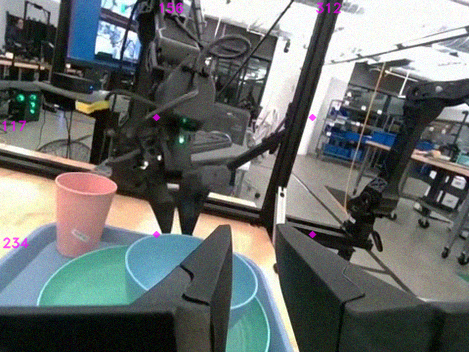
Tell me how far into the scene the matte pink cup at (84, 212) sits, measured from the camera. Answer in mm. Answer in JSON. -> {"answer_mm": 425}
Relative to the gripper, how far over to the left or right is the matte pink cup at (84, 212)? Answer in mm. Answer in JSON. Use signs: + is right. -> {"right_mm": -196}
